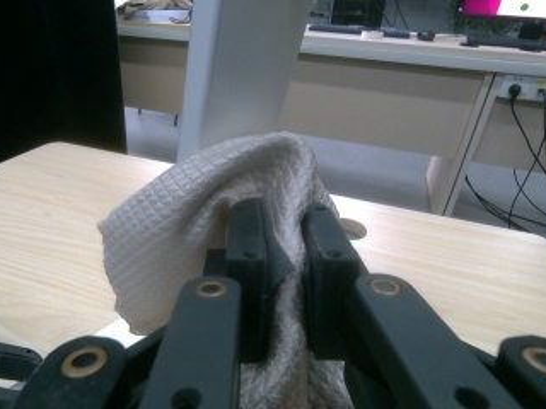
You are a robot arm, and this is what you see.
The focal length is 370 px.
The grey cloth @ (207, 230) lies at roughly 10 centimeters from the camera.
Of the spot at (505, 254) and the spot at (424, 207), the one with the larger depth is the spot at (424, 207).
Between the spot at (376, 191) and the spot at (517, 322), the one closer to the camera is the spot at (517, 322).
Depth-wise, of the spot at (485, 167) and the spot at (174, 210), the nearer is the spot at (174, 210).
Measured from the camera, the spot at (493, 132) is 147 centimeters away.
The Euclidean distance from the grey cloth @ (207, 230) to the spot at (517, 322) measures 37 centimeters.
